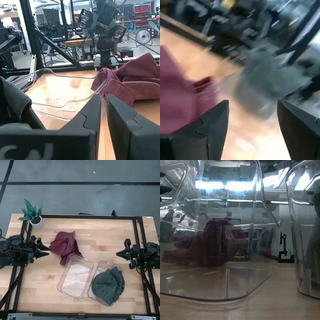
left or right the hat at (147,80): right
